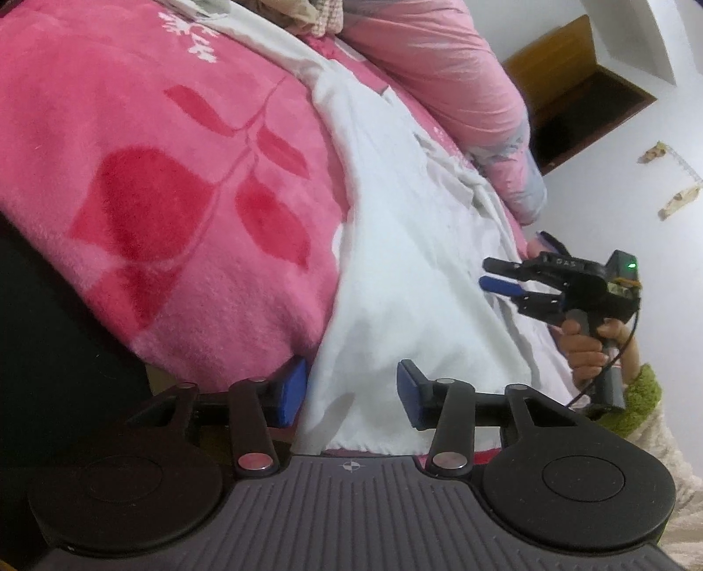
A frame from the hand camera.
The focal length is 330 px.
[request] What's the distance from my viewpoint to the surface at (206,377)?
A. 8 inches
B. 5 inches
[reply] B. 5 inches
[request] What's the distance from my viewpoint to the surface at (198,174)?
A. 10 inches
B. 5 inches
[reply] B. 5 inches
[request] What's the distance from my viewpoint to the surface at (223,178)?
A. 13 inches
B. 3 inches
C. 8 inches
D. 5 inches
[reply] D. 5 inches
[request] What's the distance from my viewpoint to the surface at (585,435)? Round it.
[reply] 2 inches
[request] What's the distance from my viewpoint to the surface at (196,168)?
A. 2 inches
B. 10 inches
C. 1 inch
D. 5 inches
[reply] D. 5 inches
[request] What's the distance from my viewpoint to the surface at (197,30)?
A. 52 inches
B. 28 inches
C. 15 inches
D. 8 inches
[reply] D. 8 inches
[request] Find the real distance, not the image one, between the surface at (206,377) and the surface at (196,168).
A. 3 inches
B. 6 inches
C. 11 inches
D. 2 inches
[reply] A. 3 inches
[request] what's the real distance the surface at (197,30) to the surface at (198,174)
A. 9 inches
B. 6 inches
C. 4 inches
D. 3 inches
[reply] A. 9 inches
